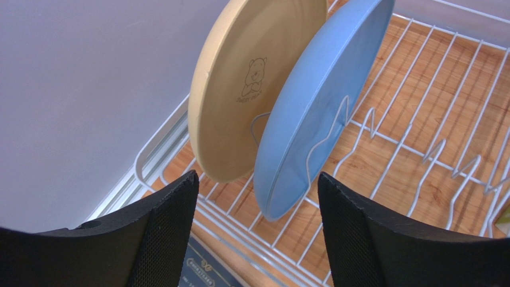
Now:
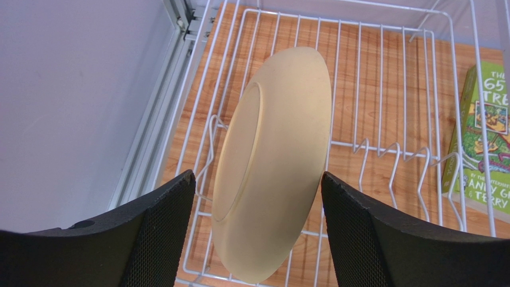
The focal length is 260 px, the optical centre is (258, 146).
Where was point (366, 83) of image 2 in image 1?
[443, 89]
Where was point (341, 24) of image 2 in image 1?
[434, 29]
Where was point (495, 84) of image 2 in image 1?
out of view
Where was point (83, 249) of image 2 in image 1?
on the gripper
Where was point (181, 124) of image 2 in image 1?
hidden
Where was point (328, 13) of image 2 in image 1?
[424, 14]
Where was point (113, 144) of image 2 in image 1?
[189, 73]
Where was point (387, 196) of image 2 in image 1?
[425, 202]
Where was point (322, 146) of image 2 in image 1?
moved
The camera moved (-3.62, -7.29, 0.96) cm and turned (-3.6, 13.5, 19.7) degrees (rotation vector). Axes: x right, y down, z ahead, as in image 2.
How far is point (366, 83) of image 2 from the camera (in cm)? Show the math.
In image 1: (443, 89)
Lens distortion: small
Corrected for the turn = (443, 89) rotated by (3.6, -13.5, -19.7) degrees = (338, 35)
Shift in y = 35 - 83 = -48 px
Pixels from centre = 35 - 146 = -111 px
Depth = (focal length × move down - pixels from centre × move ahead) / shift = (260 × (-7.29) - (-111) × 0.96) / (-48) = (-1895.4 - (-106.56)) / (-48) = -1788.84 / (-48) = 37.3 cm
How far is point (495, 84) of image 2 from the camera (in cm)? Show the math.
In image 1: out of view, so can't triangulate
Estimated depth ≈ 33.8 cm
